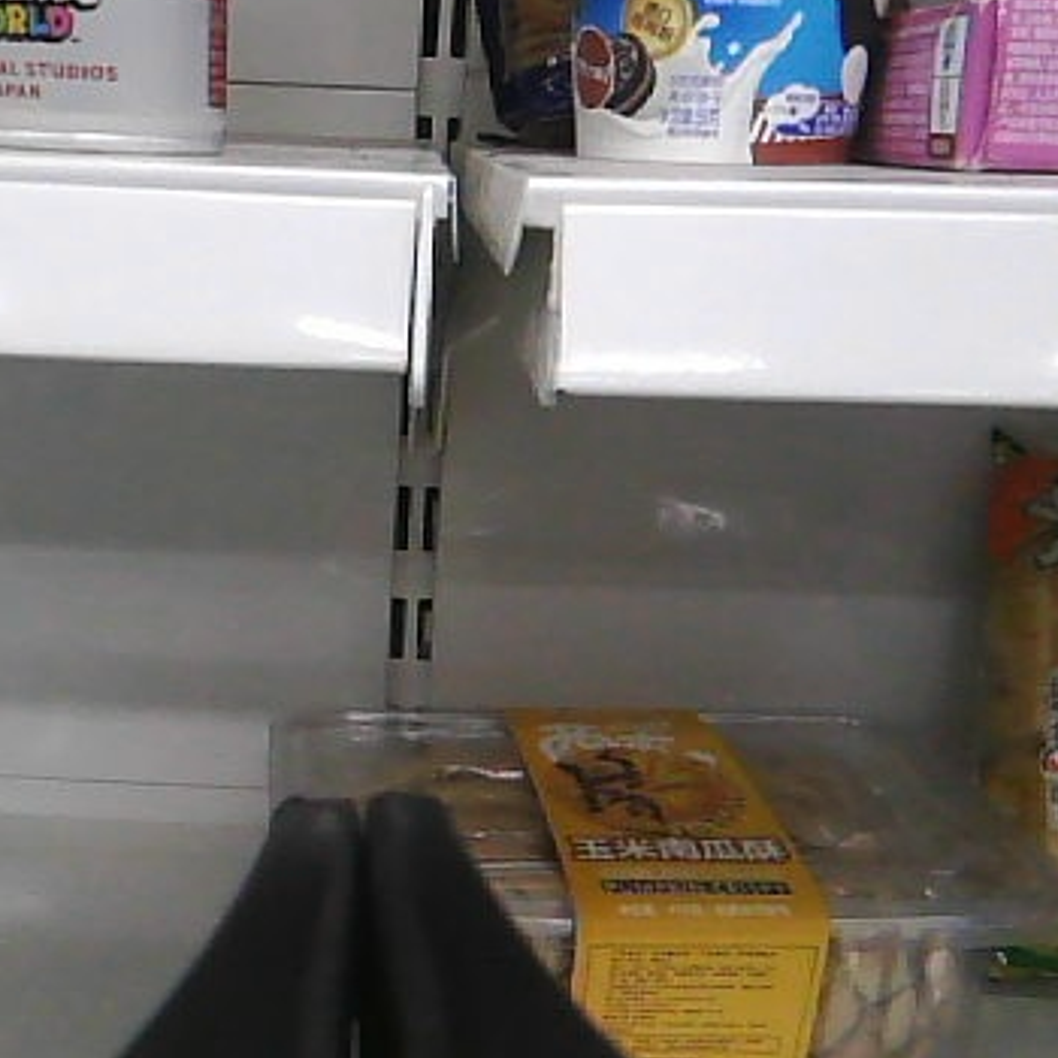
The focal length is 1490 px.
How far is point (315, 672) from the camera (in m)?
0.637
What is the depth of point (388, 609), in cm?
62.8
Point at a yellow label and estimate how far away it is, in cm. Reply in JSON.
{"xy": [699, 905], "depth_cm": 42.6}
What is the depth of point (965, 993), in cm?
45.5
